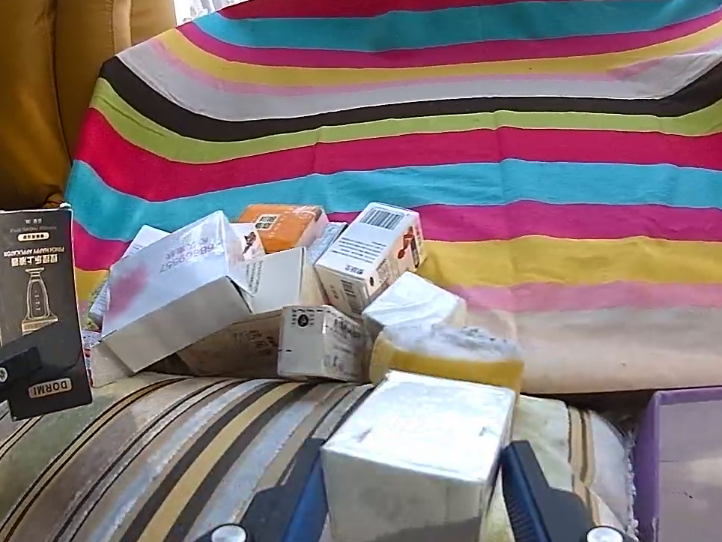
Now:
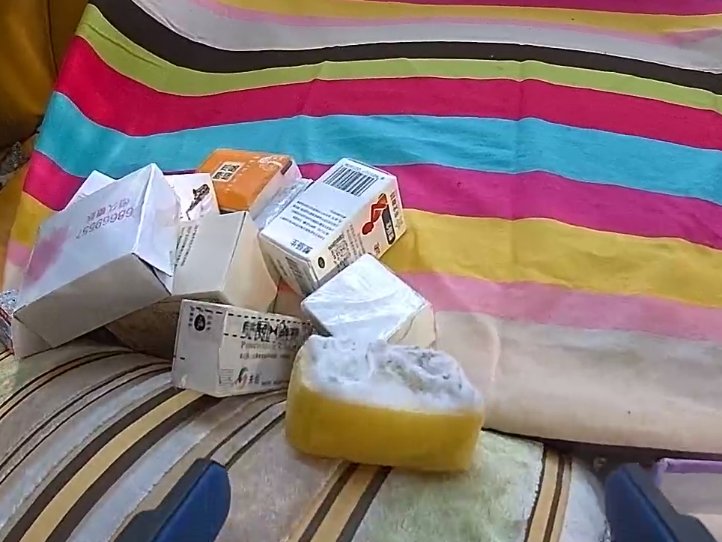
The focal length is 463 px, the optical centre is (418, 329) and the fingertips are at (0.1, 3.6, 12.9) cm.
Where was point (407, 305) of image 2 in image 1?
[448, 303]
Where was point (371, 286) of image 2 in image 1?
[416, 294]
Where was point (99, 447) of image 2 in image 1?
[216, 432]
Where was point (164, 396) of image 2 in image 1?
[261, 392]
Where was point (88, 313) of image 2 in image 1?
[176, 335]
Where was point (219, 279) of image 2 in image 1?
[293, 298]
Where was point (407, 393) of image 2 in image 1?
[468, 351]
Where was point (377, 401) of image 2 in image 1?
[451, 355]
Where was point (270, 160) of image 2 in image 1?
[303, 210]
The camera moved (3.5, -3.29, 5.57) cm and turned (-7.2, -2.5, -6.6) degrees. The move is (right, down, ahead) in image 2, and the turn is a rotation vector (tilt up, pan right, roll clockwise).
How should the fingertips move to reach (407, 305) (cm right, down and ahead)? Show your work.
Match in image 1: (448, 303)
Lens distortion: small
Corrected for the turn = (448, 303) rotated by (7.2, 2.5, 6.6) degrees = (475, 249)
Disparity in x = 475 − 407 = 68 px
Pixels from centre = 475 − 418 = 57 px
Depth = (focal length × move right − pixels from centre × move ahead) / disparity = (463 × 3.5 − 57 × 5.57) / 68 = (1620.5 − 317.49) / 68 = 1303.01 / 68 = 19.2 cm
Right of the camera = (x − centre x) × depth / focal length = (407 − 418) × 19.2 / 463 = -0.5 cm
Down from the camera = (y − centre y) × depth / focal length = (305 − 329) × 19.2 / 463 = -1.0 cm
Offset = (right, down, depth) − fingertips = (-0.5, -1.0, 19.2) − (0.1, 3.6, 12.9) = (-0.6, -4.6, 6.3) cm
Between the fingers? no
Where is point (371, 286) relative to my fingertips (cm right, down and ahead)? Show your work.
Match in image 1: (416, 294)
Lens distortion: small
Corrected for the turn = (416, 294) rotated by (7.2, 2.5, 6.6) degrees = (444, 236)
Disparity in x = 444 − 371 = 73 px
Pixels from centre = 444 − 418 = 26 px
Depth = (focal length × move right − pixels from centre × move ahead) / disparity = (463 × 3.5 − 26 × 5.57) / 73 = (1620.5 − 144.82) / 73 = 1475.68 / 73 = 20.2 cm
Right of the camera = (x − centre x) × depth / focal length = (371 − 418) × 20.2 / 463 = -2.1 cm
Down from the camera = (y − centre y) × depth / focal length = (286 − 329) × 20.2 / 463 = -1.9 cm
Offset = (right, down, depth) − fingertips = (-2.1, -1.9, 20.2) − (0.1, 3.6, 12.9) = (-2.2, -5.5, 7.3) cm
Between the fingers? no
